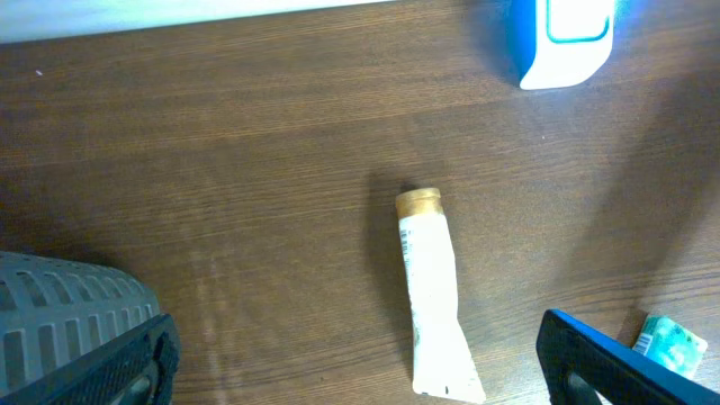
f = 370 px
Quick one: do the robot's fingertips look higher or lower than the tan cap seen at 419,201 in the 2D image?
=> In the 2D image, the robot's fingertips appear lower than the tan cap seen at 419,201.
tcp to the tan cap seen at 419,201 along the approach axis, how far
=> Something like 27.4 centimetres.
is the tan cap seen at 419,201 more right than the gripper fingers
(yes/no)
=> Yes.
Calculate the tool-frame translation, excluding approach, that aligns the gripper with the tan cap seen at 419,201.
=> The gripper should go 6.0 centimetres right and 9.5 centimetres down.
